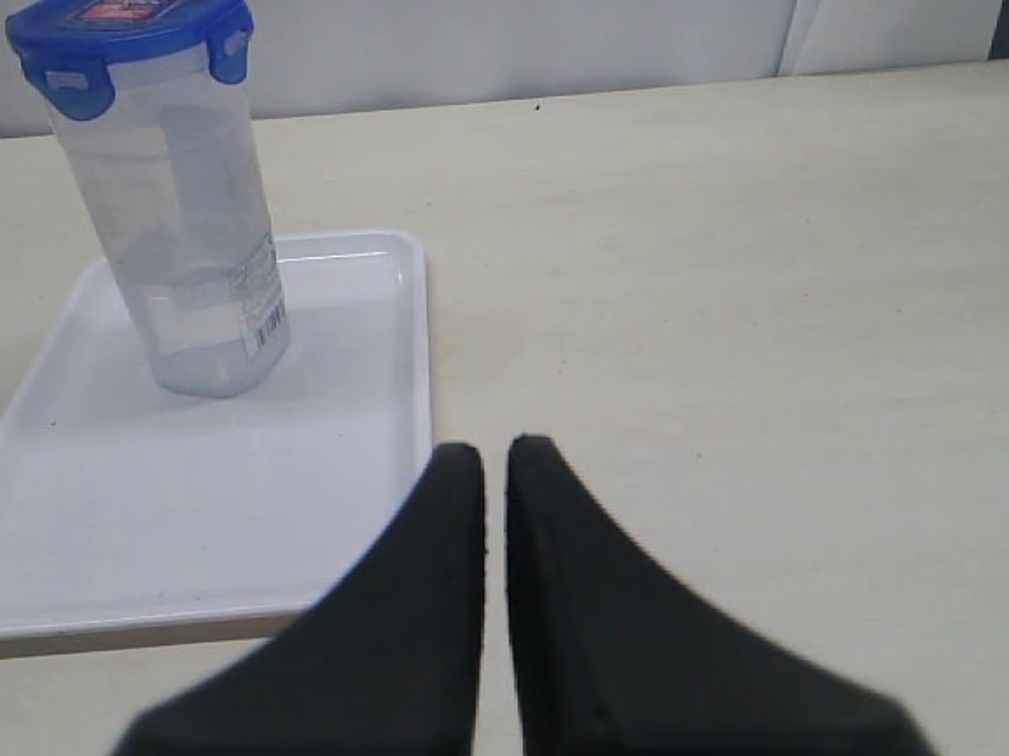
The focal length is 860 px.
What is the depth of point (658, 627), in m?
0.07
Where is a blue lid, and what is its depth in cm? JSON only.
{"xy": [86, 28], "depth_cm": 31.0}
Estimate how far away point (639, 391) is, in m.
0.41
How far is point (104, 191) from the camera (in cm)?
34.5
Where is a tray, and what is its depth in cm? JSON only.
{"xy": [121, 503], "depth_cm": 36.7}
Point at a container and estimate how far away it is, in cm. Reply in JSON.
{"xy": [137, 60], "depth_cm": 30.5}
